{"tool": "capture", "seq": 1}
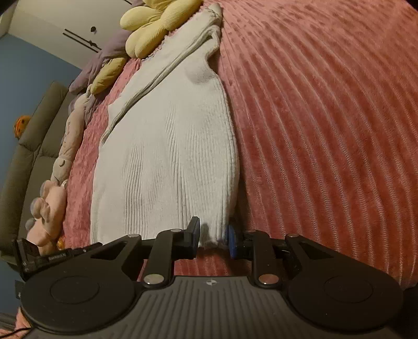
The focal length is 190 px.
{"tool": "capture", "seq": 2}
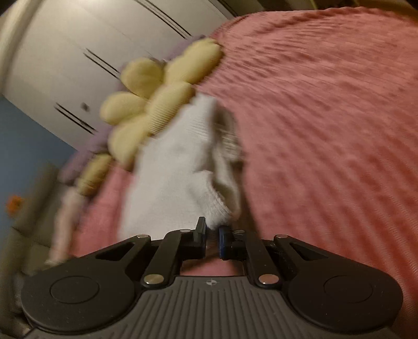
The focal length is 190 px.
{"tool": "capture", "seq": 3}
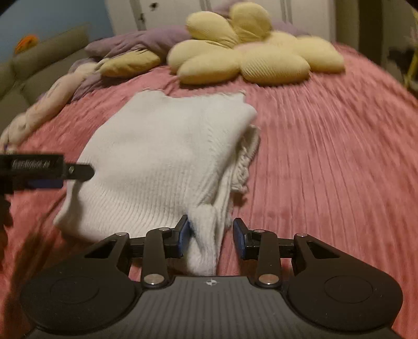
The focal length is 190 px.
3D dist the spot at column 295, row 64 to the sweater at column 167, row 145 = 0.32 metres
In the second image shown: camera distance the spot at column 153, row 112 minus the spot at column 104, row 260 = 0.38 metres
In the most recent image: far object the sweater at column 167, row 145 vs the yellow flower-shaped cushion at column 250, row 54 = the yellow flower-shaped cushion
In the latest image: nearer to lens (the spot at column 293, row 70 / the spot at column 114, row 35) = the spot at column 293, row 70
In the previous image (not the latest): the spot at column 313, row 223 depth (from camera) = 0.11 metres
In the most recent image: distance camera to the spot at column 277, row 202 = 0.17 metres
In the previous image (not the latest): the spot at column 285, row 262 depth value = 0.07 metres
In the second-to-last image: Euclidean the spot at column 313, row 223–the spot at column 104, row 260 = 0.12 metres
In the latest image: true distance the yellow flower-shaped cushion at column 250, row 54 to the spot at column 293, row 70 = 0.11 metres
